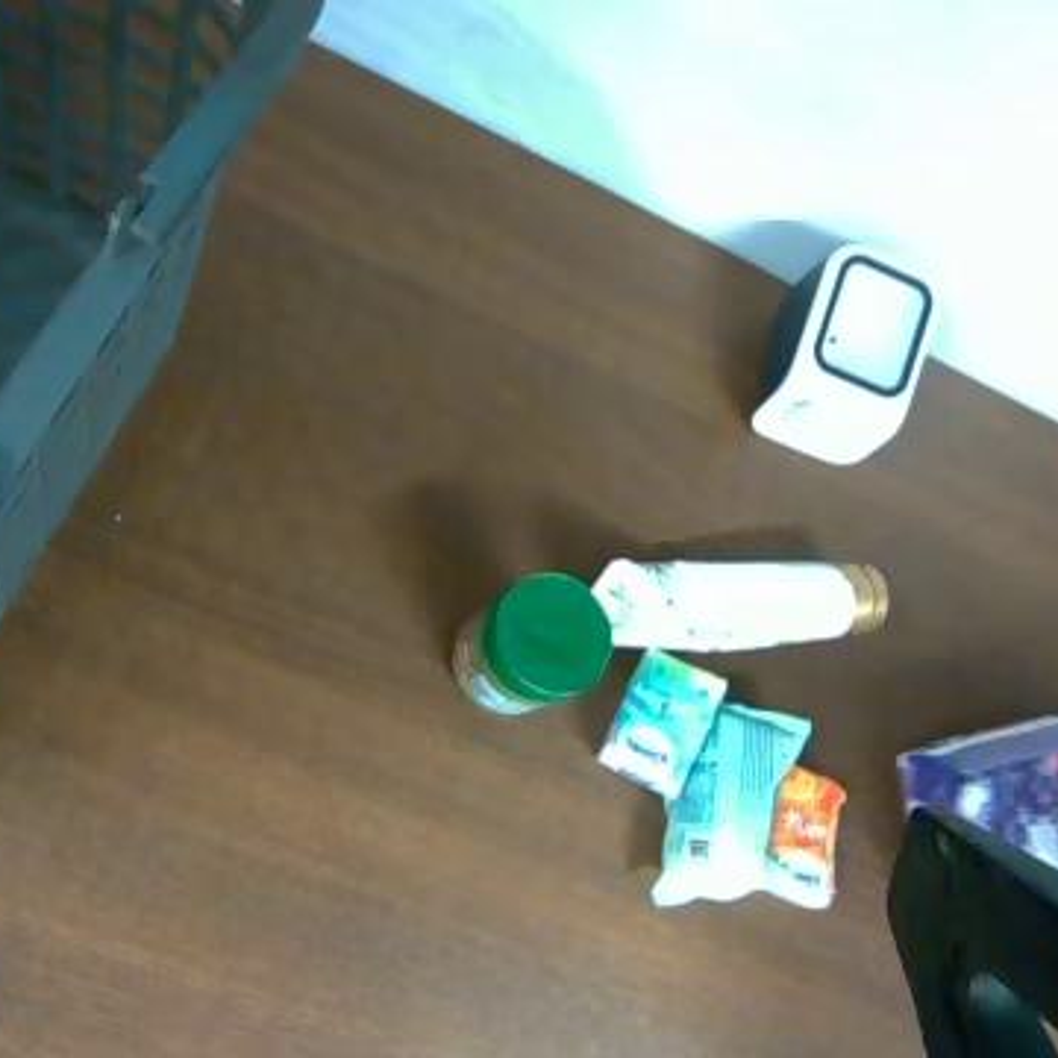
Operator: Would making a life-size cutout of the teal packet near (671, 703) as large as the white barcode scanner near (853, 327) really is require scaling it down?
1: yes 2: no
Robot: 2
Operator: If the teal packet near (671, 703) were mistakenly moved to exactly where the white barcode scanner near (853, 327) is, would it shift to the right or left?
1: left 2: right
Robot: 2
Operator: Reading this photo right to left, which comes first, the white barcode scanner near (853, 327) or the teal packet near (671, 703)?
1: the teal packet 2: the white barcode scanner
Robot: 2
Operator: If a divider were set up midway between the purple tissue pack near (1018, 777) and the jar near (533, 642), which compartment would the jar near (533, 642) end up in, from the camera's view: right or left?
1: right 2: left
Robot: 2
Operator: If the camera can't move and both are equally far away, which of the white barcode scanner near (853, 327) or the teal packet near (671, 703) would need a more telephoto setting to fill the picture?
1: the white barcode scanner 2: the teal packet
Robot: 2
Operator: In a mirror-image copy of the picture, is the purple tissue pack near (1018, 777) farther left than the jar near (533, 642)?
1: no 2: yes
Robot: 2
